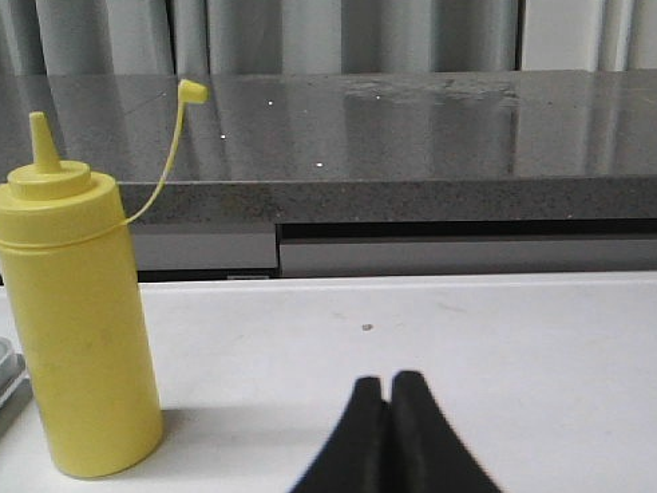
Question: From end to end, how long is the bottle at (60, 233)? No need to be exact.
Answer: 197 millimetres

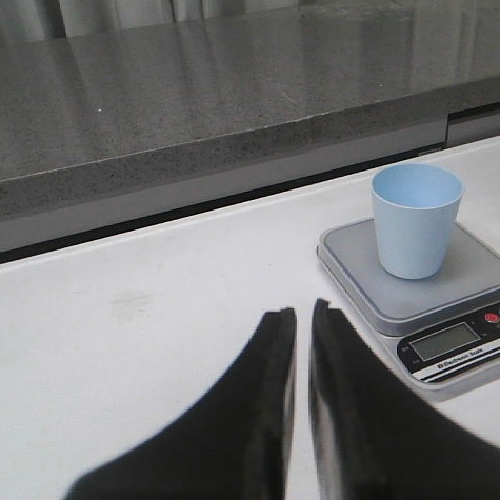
Question: From end to end, how long is the cup at (416, 195)? No need to be exact.
Answer: 101 millimetres

